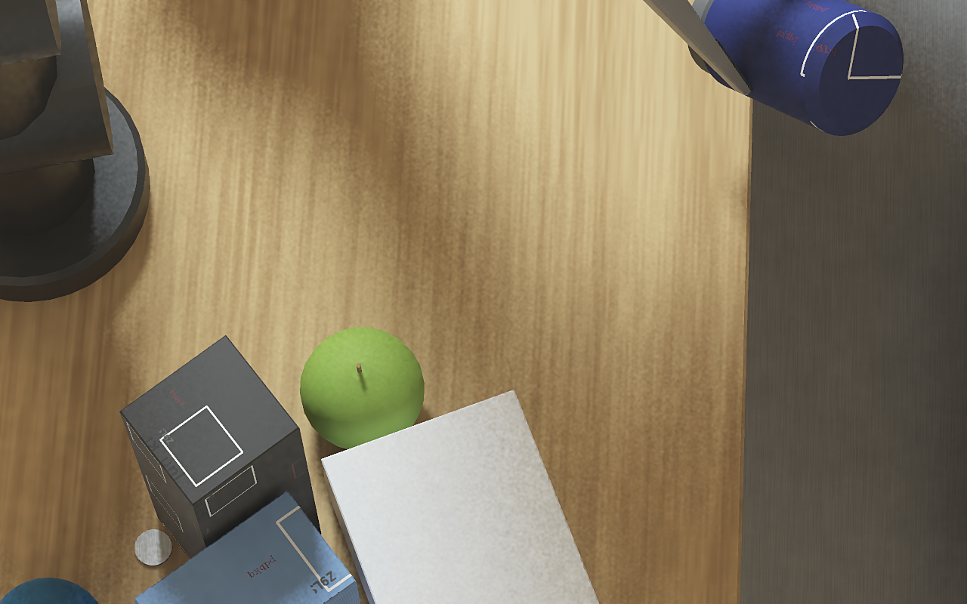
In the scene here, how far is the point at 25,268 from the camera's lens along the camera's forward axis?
2016 mm

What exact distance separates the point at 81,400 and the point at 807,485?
0.971 meters

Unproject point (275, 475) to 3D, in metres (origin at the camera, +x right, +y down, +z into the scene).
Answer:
(-0.109, 0.091, 1.847)

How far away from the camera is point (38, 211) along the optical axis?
1993 millimetres

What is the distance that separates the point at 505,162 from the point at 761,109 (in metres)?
0.926

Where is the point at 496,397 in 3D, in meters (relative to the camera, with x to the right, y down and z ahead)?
(0.007, 0.053, 1.958)

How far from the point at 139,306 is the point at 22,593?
202 millimetres

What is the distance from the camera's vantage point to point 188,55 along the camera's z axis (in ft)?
6.881

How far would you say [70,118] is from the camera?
1.869 metres

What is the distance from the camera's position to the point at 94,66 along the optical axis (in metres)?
1.890

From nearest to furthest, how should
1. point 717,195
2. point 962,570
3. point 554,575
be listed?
1. point 554,575
2. point 717,195
3. point 962,570

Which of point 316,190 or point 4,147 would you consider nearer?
point 4,147

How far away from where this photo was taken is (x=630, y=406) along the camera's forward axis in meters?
2.021

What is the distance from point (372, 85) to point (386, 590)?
331 millimetres

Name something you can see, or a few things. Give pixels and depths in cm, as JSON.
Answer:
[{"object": "jar", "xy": [809, 57], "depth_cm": 191.7}]

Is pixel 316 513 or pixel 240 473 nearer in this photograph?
pixel 240 473

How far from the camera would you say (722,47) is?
6.374 feet

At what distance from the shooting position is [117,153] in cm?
203.9
